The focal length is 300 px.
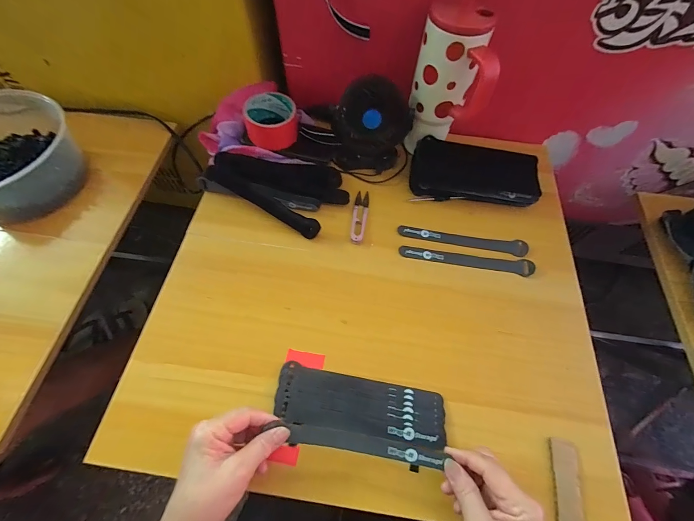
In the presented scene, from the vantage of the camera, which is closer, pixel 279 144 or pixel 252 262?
pixel 252 262

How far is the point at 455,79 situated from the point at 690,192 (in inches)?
22.57

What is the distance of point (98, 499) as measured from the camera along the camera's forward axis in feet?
2.696

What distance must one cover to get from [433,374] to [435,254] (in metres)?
0.174

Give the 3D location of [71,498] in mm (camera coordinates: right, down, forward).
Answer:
(-718, 617, 795)

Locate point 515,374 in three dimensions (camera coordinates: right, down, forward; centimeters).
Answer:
(21.7, 14.7, 39.0)

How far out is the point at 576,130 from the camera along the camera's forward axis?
547 mm

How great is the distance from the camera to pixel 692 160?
552mm

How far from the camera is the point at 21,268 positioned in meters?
0.527

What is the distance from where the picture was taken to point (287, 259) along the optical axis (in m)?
0.443

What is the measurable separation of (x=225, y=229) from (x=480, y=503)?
0.442m

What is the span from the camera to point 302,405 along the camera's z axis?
0.361 meters

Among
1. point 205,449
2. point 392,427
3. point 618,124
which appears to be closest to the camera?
point 205,449

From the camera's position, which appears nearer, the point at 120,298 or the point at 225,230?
the point at 225,230

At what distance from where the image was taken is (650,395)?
0.866 m

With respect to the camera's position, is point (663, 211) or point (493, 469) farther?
point (663, 211)

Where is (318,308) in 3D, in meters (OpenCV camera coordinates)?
(-0.039, 0.067, 0.422)

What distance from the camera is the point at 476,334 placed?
0.414 meters

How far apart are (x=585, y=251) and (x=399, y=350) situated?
0.956m

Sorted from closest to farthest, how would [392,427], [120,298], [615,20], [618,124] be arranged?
[392,427] < [615,20] < [618,124] < [120,298]

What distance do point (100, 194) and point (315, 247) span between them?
476 millimetres

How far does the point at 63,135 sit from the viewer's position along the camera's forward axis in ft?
1.626

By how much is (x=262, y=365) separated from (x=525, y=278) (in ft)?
1.274
